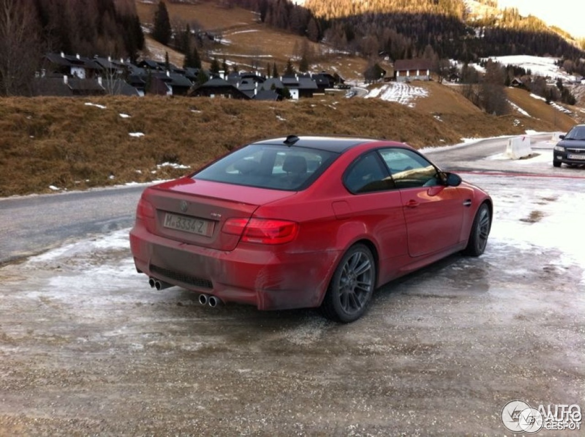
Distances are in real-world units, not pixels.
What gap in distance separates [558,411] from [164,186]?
11.0 ft

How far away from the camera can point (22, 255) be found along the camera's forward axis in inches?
236

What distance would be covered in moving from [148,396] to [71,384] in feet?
1.77

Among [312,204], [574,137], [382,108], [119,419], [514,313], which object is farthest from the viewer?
[382,108]

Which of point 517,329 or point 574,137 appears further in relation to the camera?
point 574,137

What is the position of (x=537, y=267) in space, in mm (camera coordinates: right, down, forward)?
(2896, 572, 5734)

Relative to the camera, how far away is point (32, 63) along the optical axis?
38750 millimetres

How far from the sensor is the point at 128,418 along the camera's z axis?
2764 millimetres

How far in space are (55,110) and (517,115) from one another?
60.6m

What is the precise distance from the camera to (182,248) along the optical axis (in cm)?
377

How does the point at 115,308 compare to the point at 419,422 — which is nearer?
the point at 419,422

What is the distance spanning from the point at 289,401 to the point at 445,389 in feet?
3.35

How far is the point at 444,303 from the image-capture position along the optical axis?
15.1 feet

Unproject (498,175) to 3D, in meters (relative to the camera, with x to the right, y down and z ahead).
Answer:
(6.42, -1.32, 15.10)

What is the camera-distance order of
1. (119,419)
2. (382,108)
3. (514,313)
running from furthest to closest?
(382,108)
(514,313)
(119,419)

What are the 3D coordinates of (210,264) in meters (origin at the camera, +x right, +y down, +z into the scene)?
(-0.61, 0.34, 3.60)

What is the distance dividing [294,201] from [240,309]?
4.20 feet

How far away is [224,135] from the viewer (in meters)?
19.2

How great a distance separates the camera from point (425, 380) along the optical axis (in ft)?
10.6

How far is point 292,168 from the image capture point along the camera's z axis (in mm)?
4219

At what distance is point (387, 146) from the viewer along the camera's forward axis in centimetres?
484

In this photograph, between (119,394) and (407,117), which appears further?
(407,117)

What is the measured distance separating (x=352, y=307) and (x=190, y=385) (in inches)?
62.4
